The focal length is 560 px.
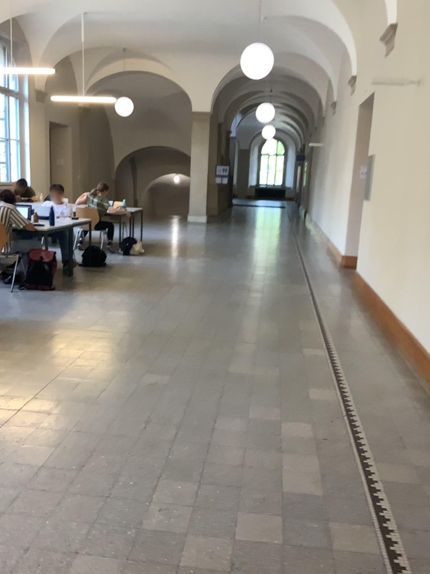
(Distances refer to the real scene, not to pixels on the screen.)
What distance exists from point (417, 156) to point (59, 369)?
3391mm

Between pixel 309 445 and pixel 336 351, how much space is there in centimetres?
176

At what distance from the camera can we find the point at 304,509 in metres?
2.57

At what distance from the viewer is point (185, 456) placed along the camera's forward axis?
2994mm

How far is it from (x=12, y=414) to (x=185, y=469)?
1201 mm

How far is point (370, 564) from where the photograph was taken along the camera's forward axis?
7.24ft

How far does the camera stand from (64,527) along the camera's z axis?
7.70 feet

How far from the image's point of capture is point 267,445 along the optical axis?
10.4ft

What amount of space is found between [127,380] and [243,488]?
1519 mm

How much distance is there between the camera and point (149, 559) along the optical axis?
2.18 metres

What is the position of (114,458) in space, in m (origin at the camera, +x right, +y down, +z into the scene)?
(-0.52, 0.90, 2.93)

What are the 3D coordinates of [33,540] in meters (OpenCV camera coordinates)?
(-0.73, 1.01, 2.25)

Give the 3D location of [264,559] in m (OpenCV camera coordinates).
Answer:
(0.20, 1.07, 2.20)

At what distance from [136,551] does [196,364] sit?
221 cm

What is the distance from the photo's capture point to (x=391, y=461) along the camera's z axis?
119 inches

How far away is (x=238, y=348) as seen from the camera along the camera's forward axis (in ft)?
15.7

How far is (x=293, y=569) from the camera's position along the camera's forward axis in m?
2.15
